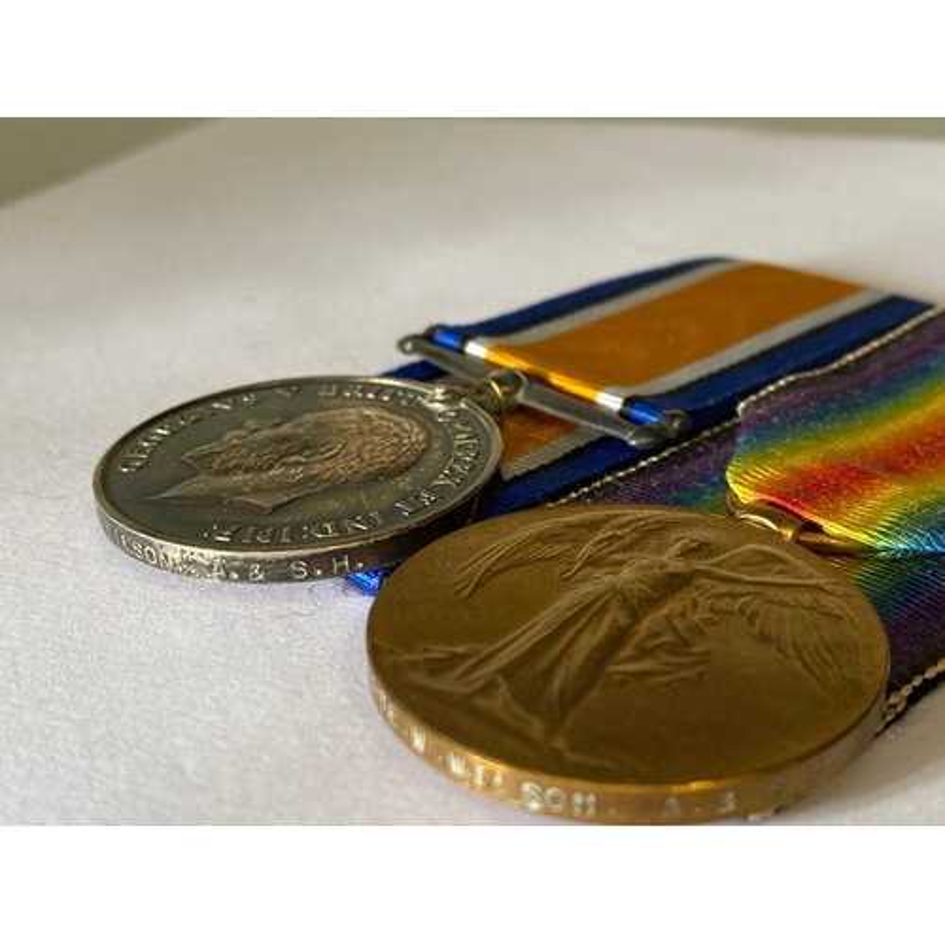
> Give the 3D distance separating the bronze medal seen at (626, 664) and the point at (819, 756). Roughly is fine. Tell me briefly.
Estimated: 15 millimetres.
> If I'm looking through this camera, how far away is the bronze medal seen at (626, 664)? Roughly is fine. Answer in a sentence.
I'd estimate 154 millimetres.
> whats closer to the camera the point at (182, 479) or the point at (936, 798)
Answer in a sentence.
The point at (936, 798) is nearer the lens.
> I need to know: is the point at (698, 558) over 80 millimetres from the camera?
Yes
